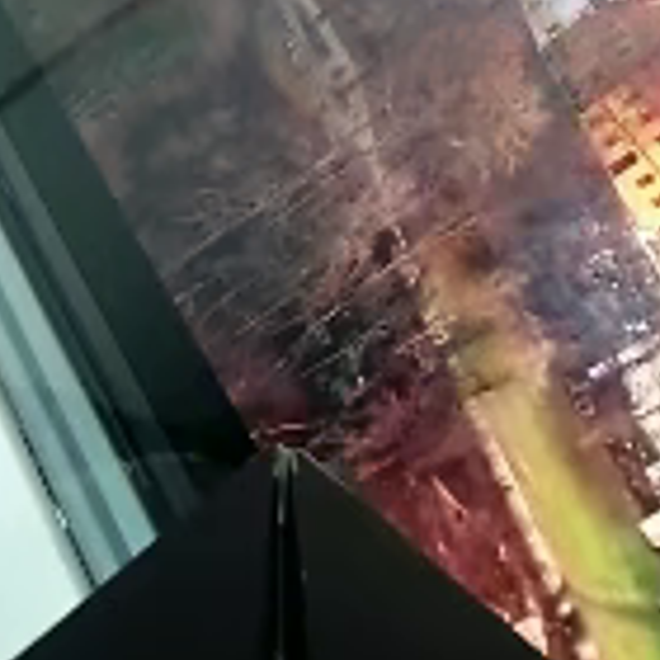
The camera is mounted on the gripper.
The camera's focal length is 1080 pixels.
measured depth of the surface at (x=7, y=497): 0.52 m.
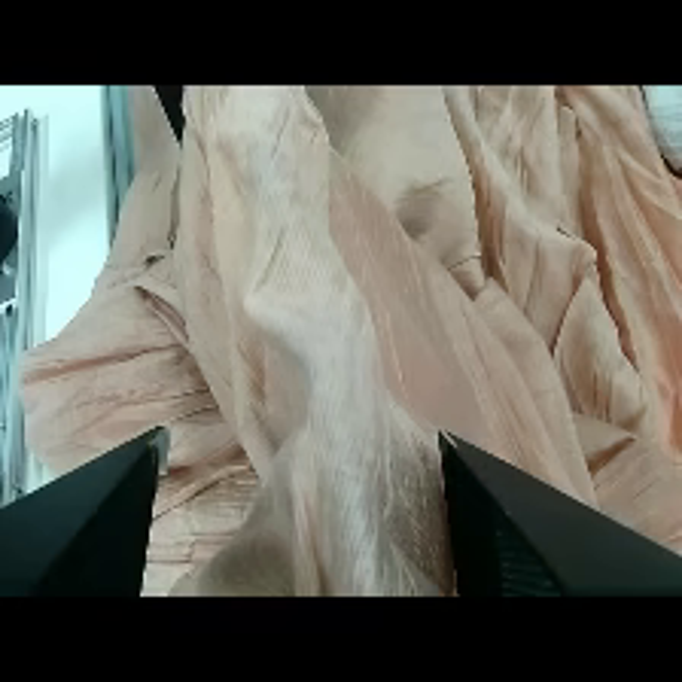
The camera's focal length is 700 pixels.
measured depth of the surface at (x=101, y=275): 0.57 m.
